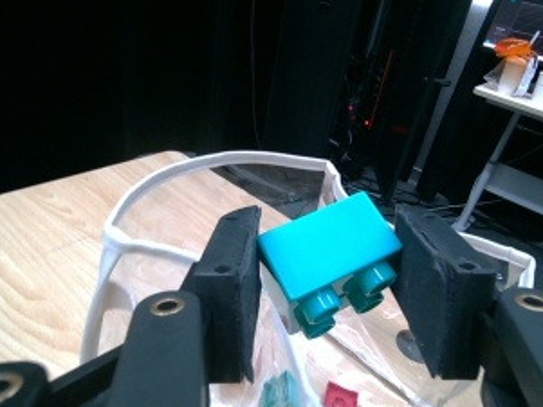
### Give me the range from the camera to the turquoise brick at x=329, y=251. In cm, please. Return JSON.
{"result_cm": 9.4}

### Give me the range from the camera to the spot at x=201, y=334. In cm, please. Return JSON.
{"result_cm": 6.1}

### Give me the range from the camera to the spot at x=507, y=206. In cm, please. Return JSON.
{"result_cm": 188.2}

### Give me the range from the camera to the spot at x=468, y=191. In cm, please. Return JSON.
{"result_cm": 187.9}

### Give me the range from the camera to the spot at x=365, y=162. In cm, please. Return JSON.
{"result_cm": 208.9}

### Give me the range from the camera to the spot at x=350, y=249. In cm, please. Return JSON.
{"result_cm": 9.4}

